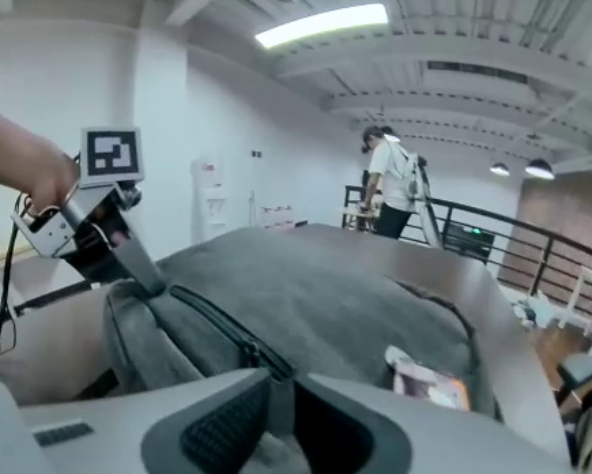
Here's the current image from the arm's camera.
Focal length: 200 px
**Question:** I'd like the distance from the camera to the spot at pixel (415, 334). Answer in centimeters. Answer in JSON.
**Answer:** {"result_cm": 16.8}

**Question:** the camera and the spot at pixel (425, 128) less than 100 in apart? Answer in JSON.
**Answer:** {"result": false}

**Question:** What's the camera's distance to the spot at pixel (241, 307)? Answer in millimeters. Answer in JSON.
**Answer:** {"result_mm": 164}

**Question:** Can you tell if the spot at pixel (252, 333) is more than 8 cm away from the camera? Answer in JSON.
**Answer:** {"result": true}

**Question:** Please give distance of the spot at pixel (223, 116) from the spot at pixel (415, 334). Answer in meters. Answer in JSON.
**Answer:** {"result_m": 3.130}

